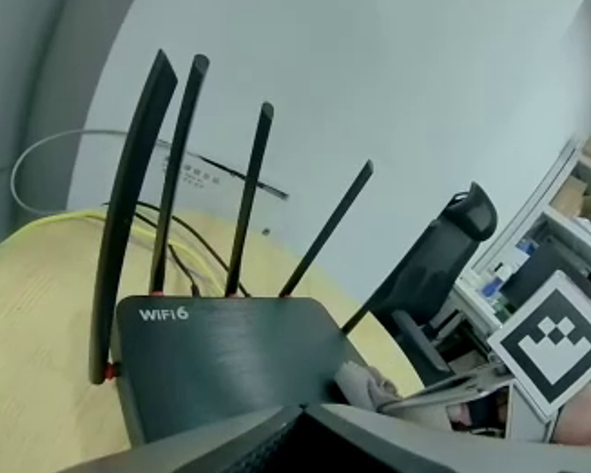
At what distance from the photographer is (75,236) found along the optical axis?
0.891 feet

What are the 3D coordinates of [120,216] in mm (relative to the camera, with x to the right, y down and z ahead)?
(-84, -11, 120)

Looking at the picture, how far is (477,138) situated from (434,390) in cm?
77.8

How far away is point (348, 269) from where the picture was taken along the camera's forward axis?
80.3 cm

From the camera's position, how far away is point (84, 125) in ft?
1.250

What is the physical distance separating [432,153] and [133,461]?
798mm

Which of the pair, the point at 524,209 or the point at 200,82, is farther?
the point at 524,209

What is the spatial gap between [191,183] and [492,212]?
116.9cm

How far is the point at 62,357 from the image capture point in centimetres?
16.4

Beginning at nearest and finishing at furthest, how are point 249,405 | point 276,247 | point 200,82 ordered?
point 200,82
point 249,405
point 276,247

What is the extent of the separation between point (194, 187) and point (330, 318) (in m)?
0.343

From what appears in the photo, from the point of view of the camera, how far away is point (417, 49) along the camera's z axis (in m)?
0.500

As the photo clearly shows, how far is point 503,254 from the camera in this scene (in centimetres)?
151.2

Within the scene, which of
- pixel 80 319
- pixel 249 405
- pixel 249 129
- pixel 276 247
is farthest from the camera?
pixel 276 247

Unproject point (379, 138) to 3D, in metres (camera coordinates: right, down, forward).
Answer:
(0.190, -0.226, 0.597)

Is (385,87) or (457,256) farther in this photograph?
(457,256)

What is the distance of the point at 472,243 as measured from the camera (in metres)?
1.143

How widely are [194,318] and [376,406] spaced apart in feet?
0.611

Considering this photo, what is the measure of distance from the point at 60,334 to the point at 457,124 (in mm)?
877

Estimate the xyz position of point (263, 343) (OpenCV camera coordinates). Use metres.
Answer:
(-0.030, 0.100, 0.242)

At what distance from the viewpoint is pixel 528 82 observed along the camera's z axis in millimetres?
659

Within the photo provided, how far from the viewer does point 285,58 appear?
1.444 ft

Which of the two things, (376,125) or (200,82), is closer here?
(200,82)
